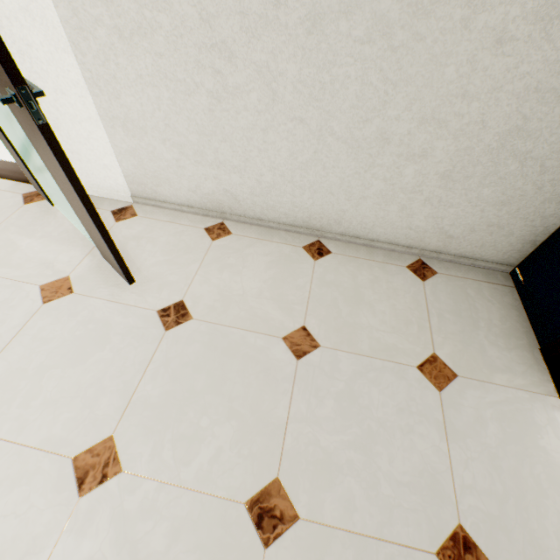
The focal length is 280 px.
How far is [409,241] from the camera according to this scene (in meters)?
2.01

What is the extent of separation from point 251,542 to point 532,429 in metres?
1.40

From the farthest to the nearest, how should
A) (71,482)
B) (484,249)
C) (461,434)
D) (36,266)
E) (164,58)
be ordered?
(484,249), (36,266), (164,58), (461,434), (71,482)

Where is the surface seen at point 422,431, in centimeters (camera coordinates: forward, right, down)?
(133, 68, 72)

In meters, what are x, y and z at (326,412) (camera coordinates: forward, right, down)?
(1.36, 0.23, 0.64)

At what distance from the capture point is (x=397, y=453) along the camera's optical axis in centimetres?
127

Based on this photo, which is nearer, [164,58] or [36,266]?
[164,58]

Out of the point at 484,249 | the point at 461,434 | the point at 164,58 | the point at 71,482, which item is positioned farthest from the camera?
the point at 484,249

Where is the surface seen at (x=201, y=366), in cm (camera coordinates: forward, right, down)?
(146, -41, 45)

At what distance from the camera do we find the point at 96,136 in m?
1.87

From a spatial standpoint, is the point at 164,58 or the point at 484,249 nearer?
the point at 164,58

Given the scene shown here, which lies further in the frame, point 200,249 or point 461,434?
point 200,249

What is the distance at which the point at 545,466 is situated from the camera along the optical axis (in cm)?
127

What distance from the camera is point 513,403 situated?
4.73ft

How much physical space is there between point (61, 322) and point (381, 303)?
6.15 feet

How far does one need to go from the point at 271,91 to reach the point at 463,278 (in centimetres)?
172

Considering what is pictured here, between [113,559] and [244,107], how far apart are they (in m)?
2.06

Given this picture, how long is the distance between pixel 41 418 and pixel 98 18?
1.91 meters

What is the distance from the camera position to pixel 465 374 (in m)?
1.52

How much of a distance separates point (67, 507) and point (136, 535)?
0.96 ft

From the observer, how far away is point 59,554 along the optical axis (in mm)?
1004

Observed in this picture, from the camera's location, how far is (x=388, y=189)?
174cm

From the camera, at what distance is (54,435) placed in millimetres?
1228
